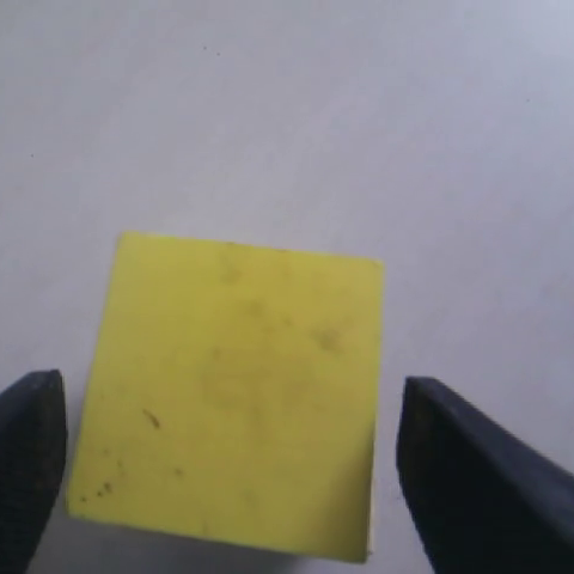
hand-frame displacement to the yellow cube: Left 0.3 centimeters, down 0.0 centimeters, back 0.4 centimeters.
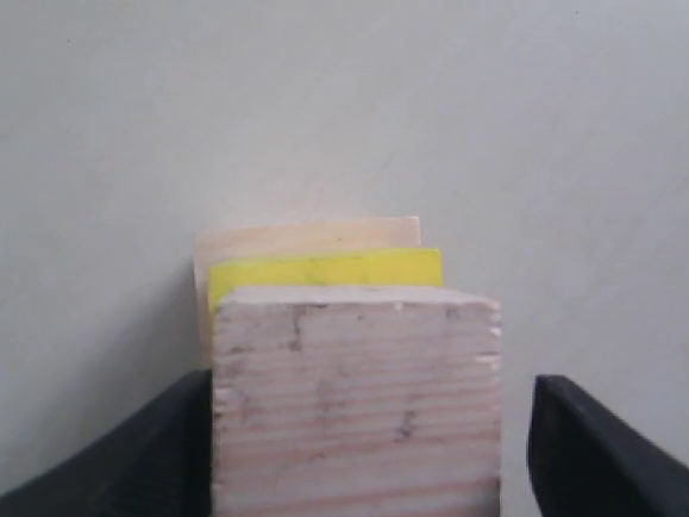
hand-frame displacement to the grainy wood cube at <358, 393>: Left 0.5 centimeters, up 1.6 centimeters, back 1.6 centimeters.
